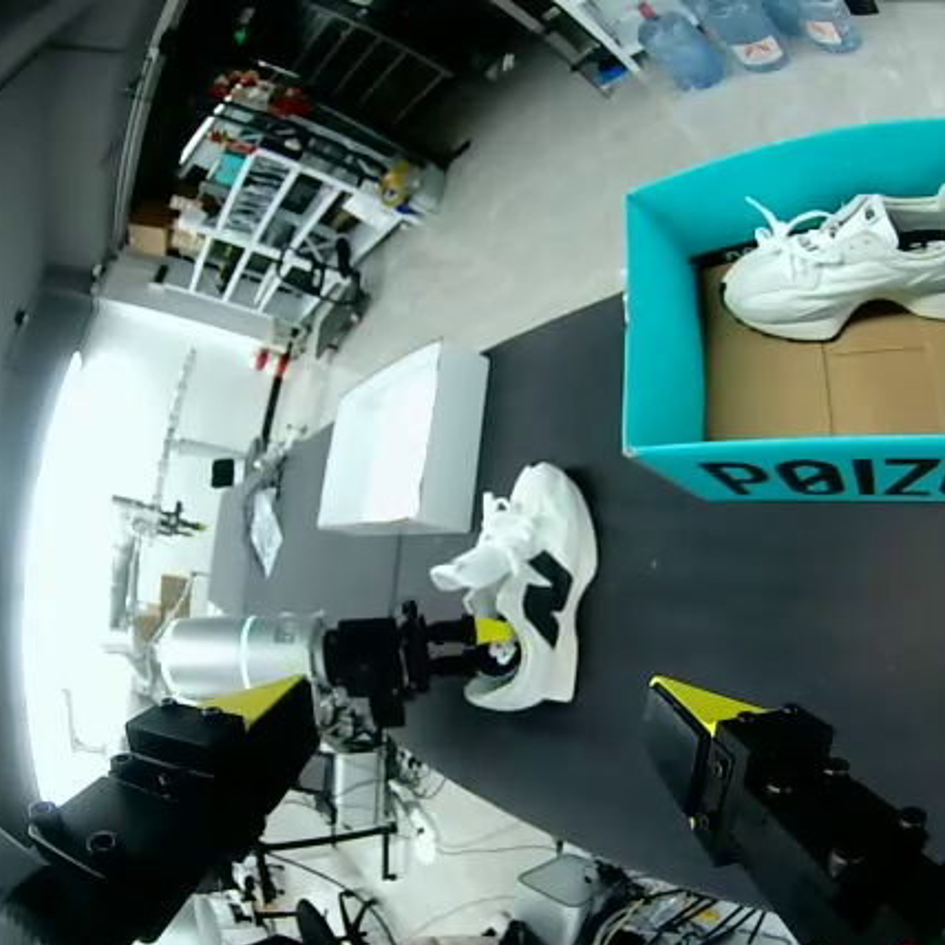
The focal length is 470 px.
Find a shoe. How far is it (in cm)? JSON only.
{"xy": [531, 568], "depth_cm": 50.2}
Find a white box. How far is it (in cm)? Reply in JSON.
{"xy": [402, 458], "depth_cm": 88.9}
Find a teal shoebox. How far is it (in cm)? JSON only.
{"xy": [692, 215], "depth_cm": 37.2}
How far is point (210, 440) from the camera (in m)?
4.25
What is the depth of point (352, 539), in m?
1.02
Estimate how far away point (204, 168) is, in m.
2.85
